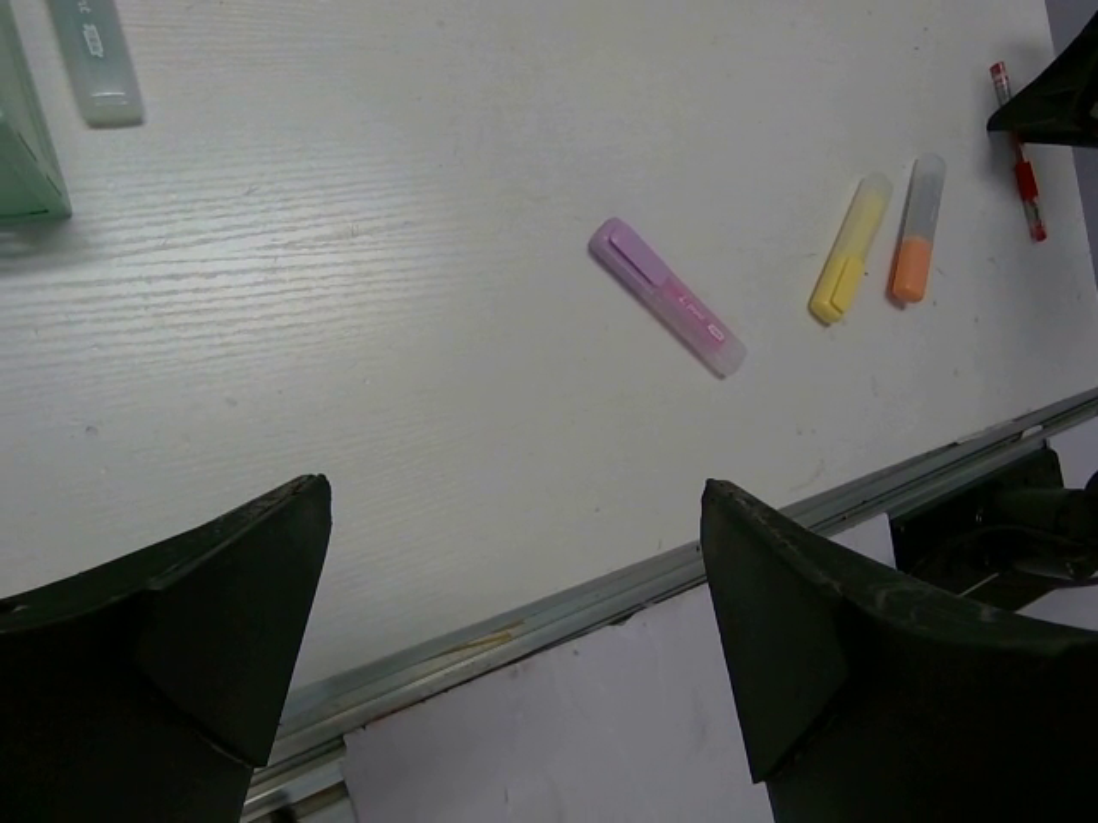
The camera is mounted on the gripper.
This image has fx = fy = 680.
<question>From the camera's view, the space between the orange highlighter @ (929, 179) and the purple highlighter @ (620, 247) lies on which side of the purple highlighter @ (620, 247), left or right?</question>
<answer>Right</answer>
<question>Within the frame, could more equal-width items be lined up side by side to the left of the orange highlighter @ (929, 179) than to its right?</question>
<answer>Yes</answer>
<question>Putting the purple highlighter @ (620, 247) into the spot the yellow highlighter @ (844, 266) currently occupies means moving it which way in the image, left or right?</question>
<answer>Right</answer>
